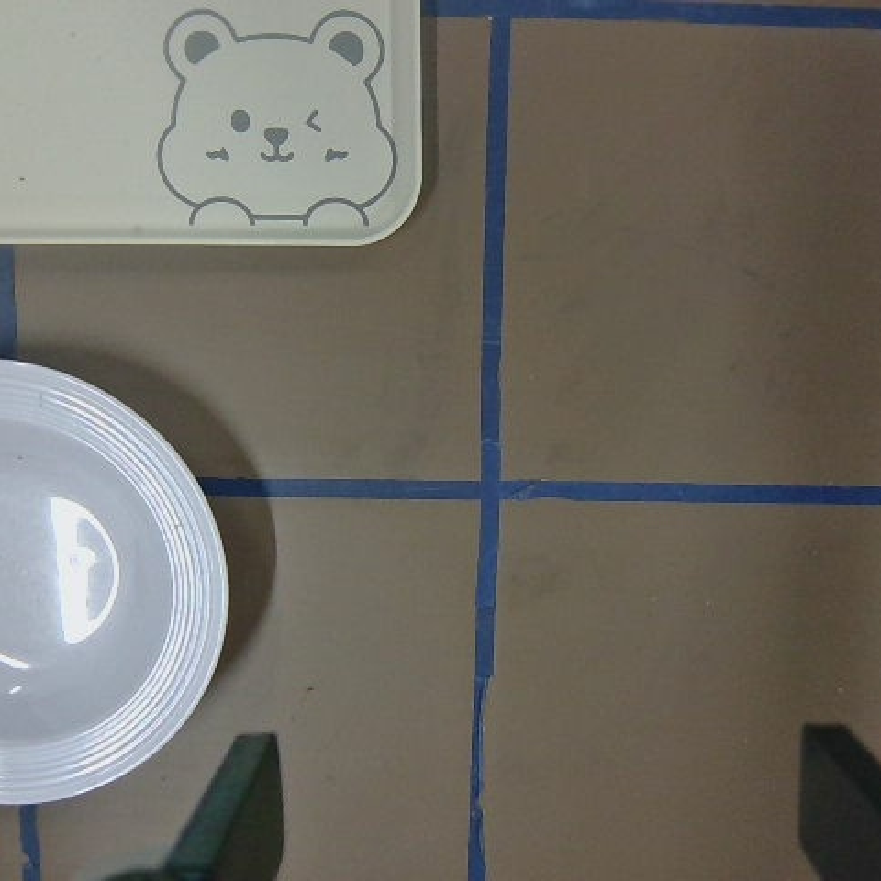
Fingertips to the round plate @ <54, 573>, what's the distance?
a: 361mm
b: 742mm
c: 176mm
=> a
How far do the fingertips need to slide left or right to match up with the tray @ <50, 120>?
a: left 217mm
b: right 217mm
=> a
quick one: wrist camera frame, up or down for the fingers to point at the tray @ <50, 120>
a: up
b: down
=> a
Give me the depth of the tray @ <50, 120>.
a: 778mm
b: 412mm
=> b
